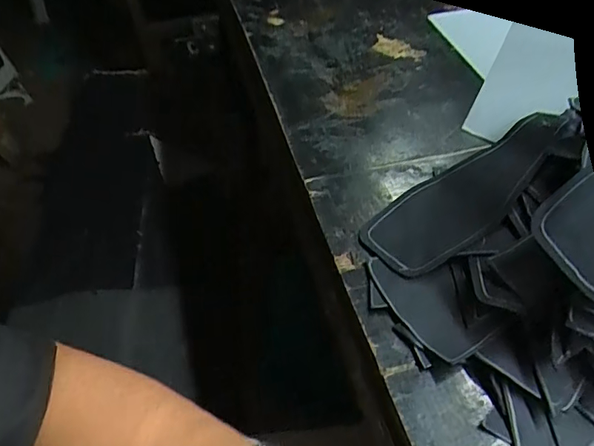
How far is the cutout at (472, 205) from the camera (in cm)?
37.2
